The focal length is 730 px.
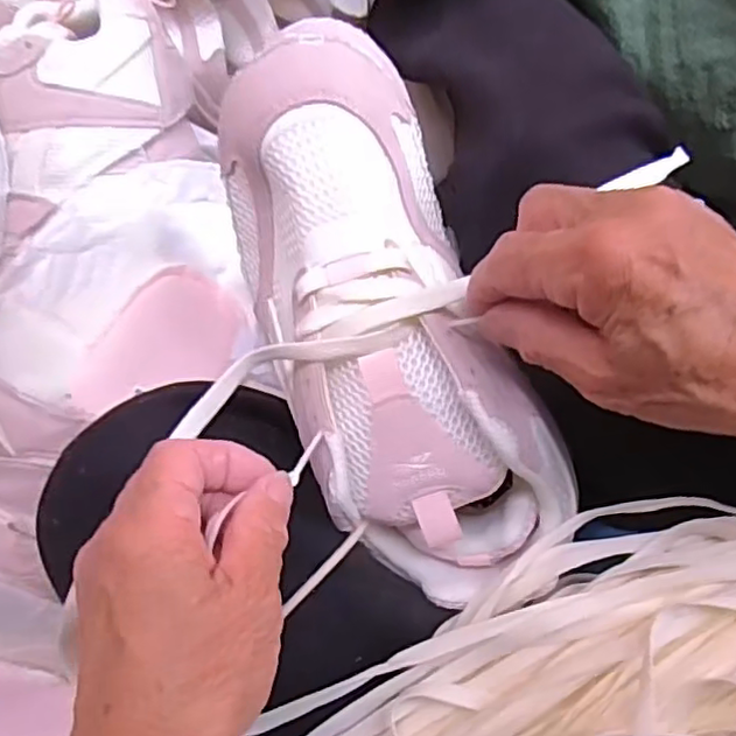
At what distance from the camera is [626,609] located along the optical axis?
0.878ft

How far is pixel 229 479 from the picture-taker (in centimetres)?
27.3

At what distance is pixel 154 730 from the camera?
0.196 meters

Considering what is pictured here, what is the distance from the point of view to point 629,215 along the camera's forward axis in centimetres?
22.5

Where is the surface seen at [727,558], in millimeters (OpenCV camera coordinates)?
(143, 77, 266)

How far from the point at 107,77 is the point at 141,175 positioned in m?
0.056

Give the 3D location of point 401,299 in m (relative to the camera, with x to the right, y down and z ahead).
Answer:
(0.015, -0.023, 0.291)

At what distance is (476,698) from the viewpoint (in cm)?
27.8

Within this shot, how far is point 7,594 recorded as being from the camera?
1.111ft

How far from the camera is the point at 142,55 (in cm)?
50.5

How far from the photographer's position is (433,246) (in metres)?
0.336

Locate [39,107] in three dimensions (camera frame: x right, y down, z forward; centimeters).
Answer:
(-19.1, -14.6, 48.6)

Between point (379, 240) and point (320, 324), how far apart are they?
0.134 feet

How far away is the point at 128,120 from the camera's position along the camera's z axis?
50.2 cm
